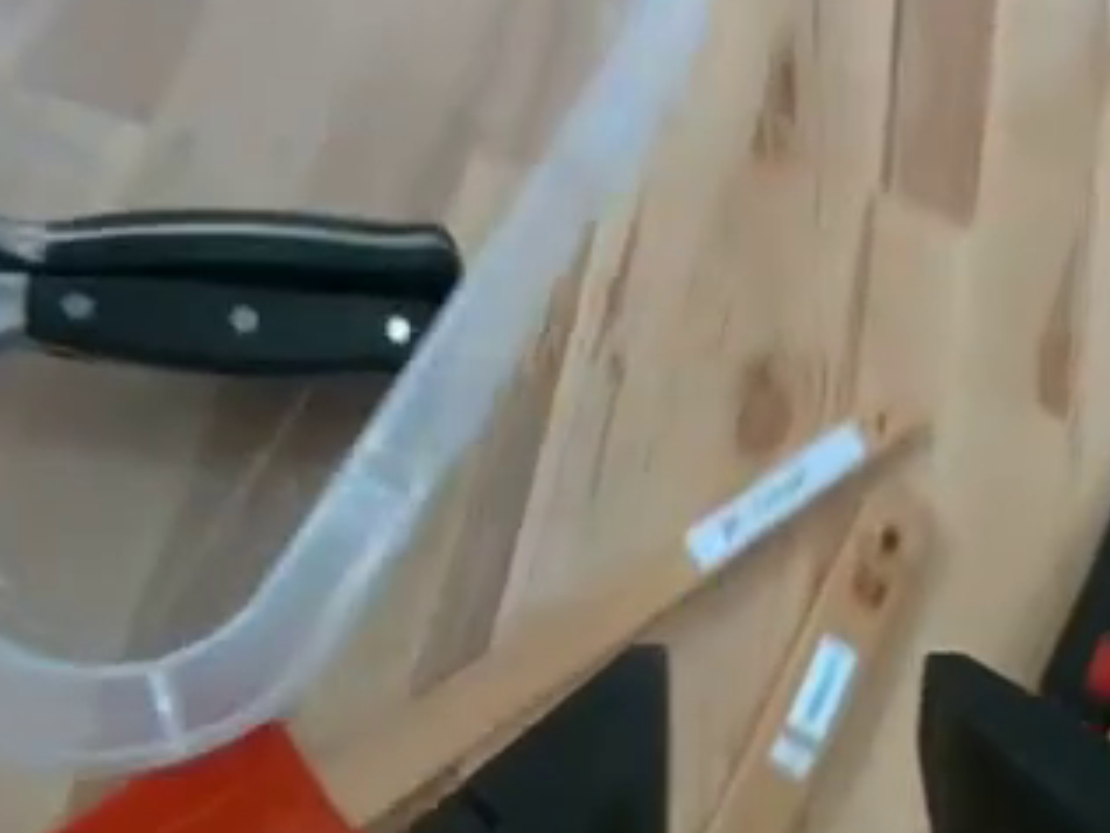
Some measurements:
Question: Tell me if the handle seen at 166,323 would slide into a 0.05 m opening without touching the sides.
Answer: yes

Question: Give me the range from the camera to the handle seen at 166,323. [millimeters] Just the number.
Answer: 271

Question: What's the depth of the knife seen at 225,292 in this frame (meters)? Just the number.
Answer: 0.276

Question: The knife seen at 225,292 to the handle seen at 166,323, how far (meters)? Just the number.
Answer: 0.016

